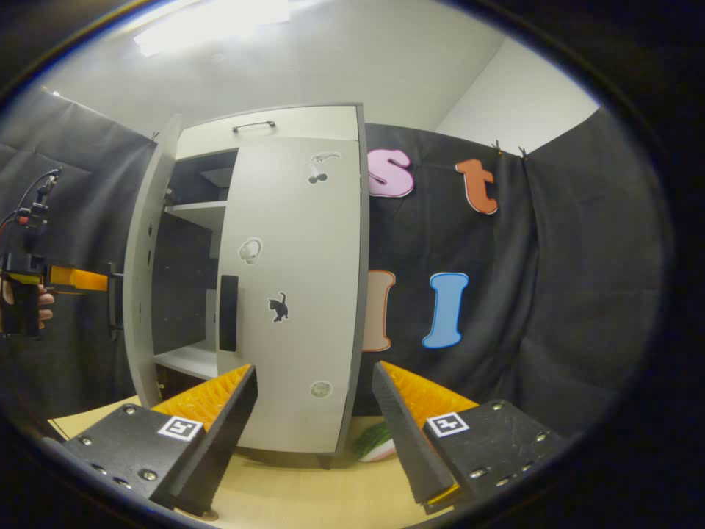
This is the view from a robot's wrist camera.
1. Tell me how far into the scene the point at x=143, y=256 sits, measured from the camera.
15.8 inches
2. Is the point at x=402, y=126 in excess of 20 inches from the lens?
yes
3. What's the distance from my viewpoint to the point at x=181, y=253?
22.4 inches
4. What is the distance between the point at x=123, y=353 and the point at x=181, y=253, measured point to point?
35.5 inches
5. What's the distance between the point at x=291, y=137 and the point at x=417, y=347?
34.7 inches
